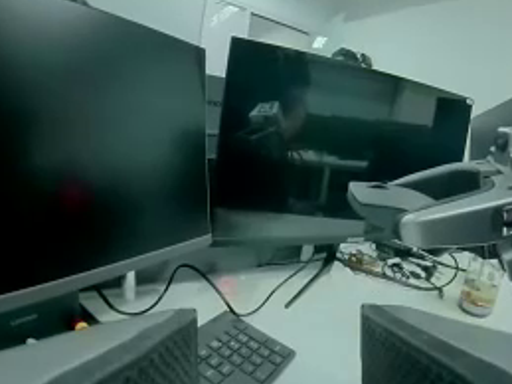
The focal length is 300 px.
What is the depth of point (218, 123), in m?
0.503
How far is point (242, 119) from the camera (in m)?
0.495
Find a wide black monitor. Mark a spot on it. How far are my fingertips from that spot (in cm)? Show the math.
Where the fingertips would meet: pixel (305, 299), depth ≈ 11.0 cm
Wide black monitor: pixel (309, 123), depth ≈ 54.0 cm
Ahead = object depth - fingertip depth = 54.0 - 11.0 = 43.0 cm
Right of the fingertips ≈ 3.7 cm
Down from the fingertips ≈ -12.5 cm
Straight-line distance = √(ahead² + right² + down²) = √(43.0² + 3.7² + (-12.5)²) = 44.9 cm
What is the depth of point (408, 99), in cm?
61.2
